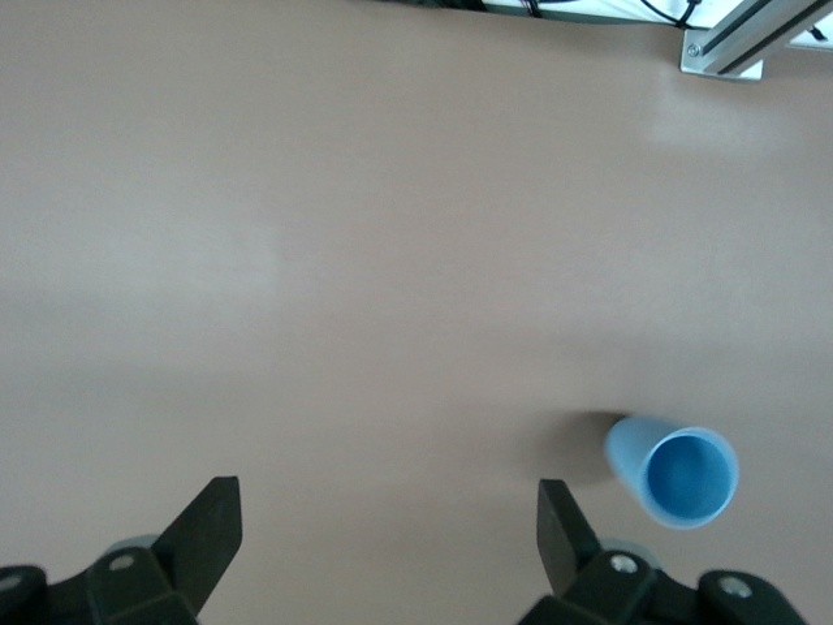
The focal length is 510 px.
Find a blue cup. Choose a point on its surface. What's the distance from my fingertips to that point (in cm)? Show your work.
Where the fingertips would meet: at (388, 508), depth: about 16.4 cm
Blue cup: at (681, 469), depth: about 43.8 cm
Ahead = object depth - fingertip depth = 43.8 - 16.4 = 27.4 cm
Right of the fingertips: about 23.9 cm
Down from the fingertips: about 7.0 cm
Distance = sqrt(ahead^2 + right^2 + down^2) = sqrt(27.4^2 + 23.9^2 + 7.0^2) = 37.0 cm
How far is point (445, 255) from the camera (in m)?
0.487
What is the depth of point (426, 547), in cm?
49.7
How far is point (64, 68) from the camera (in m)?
0.474
